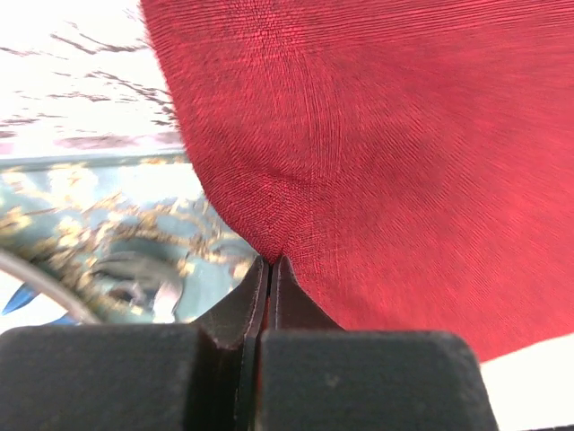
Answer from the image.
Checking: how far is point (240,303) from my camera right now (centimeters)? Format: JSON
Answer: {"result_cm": 9.1}
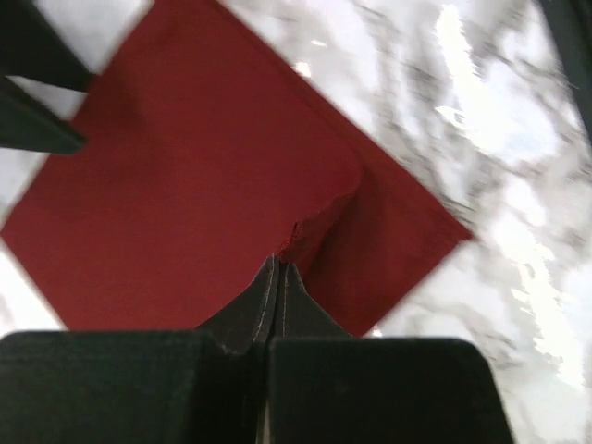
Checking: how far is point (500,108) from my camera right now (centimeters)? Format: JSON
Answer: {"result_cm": 18.8}
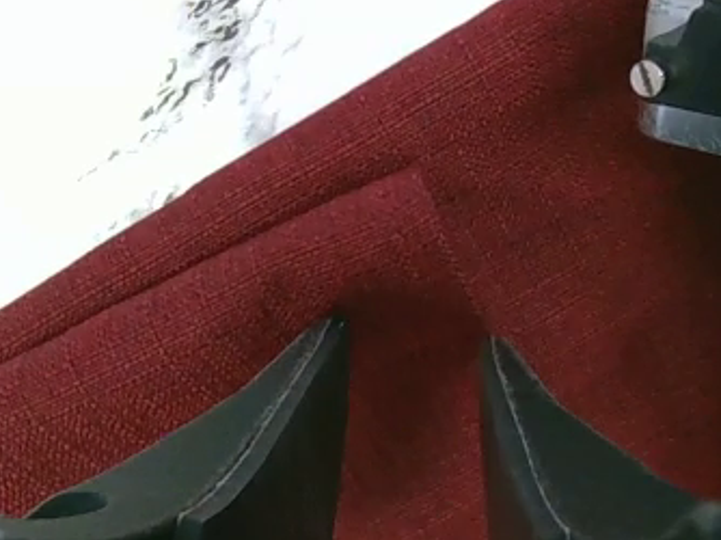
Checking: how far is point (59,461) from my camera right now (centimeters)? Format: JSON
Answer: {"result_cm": 16.3}
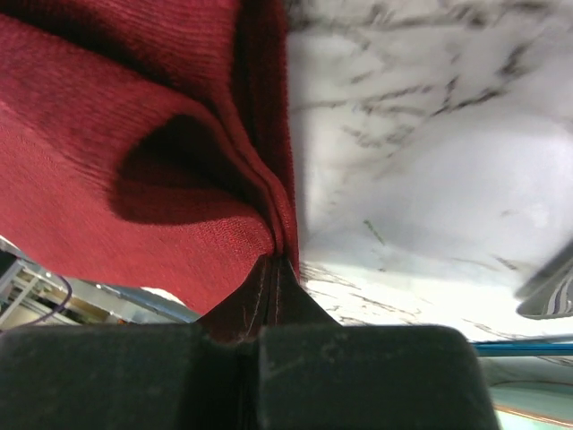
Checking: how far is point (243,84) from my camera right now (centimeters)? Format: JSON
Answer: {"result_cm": 8.2}
